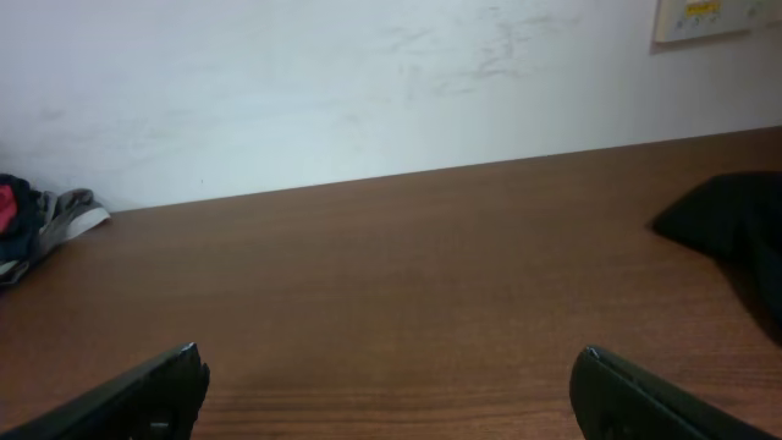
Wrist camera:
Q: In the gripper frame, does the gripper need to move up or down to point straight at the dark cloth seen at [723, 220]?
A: Down
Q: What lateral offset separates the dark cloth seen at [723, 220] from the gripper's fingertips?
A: Right by 0.32m
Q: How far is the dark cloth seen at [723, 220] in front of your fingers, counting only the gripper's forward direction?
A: 0.27m
